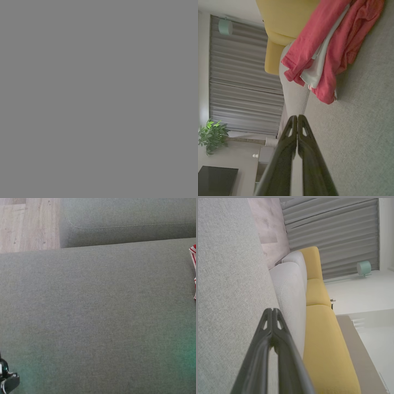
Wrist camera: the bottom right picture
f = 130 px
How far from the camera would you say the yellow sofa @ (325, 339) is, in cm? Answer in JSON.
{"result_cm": 114.1}
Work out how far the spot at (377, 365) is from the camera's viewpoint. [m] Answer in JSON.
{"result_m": 1.502}
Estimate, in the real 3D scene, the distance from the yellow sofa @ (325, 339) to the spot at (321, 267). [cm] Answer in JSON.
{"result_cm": 280.1}
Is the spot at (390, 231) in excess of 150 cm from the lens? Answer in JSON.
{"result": true}
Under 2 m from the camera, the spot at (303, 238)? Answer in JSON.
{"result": false}
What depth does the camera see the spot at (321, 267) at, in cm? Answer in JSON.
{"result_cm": 368.4}
